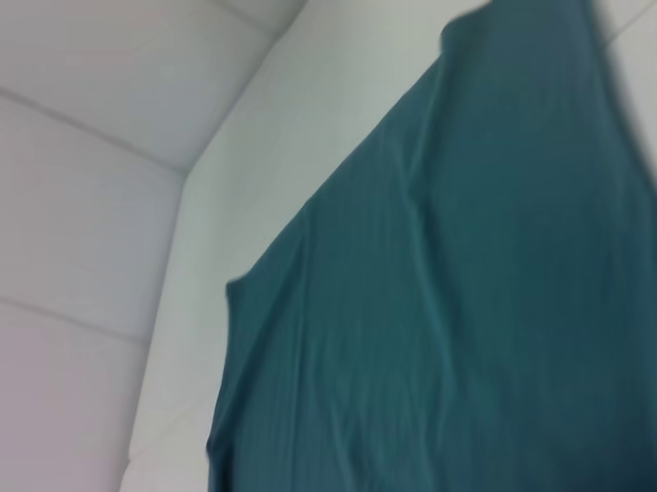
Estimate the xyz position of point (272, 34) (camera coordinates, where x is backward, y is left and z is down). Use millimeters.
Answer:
(-1045, 103, -358)

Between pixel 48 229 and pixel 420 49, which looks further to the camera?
pixel 48 229

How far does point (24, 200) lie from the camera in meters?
1.070

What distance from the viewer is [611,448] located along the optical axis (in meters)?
0.275

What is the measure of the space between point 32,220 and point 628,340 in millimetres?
1013

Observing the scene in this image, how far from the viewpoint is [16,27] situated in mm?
1051

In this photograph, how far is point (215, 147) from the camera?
1.186 metres

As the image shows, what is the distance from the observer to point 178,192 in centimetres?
127.2

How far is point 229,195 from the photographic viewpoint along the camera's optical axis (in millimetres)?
981

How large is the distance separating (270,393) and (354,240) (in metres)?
0.172

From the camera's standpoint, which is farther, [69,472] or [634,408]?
[69,472]

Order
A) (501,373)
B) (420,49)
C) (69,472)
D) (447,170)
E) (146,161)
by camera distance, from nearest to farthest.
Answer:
(501,373)
(447,170)
(420,49)
(69,472)
(146,161)

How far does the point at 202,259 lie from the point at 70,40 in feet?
1.480

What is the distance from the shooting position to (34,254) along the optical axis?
103.9cm

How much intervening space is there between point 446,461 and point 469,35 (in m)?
0.333

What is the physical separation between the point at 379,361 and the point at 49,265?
0.779 metres

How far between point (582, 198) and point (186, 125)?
98.4 cm

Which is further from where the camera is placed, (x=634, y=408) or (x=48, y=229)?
(x=48, y=229)

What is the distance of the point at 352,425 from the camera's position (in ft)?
1.506

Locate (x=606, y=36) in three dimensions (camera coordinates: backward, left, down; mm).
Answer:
(-371, -160, -125)

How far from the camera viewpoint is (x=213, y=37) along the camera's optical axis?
1053mm

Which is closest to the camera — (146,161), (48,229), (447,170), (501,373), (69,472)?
(501,373)

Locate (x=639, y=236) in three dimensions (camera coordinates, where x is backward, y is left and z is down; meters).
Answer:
(-0.298, -0.145, -0.006)
